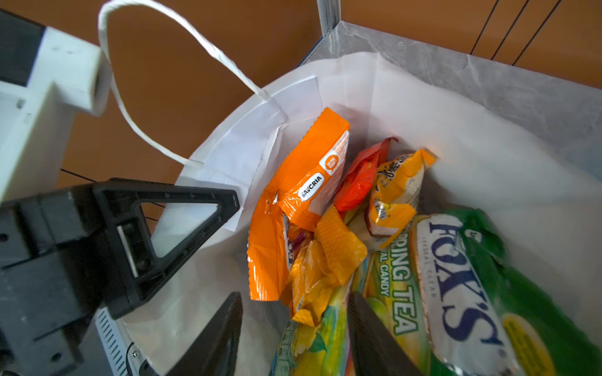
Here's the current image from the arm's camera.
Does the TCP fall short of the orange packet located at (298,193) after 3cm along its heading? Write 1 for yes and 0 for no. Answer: 1
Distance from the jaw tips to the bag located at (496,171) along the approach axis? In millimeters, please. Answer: 41mm
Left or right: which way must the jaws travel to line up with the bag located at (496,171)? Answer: Right
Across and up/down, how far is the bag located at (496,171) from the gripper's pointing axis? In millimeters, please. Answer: Right by 106mm and up by 43mm
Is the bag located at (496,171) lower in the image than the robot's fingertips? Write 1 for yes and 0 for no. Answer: 0
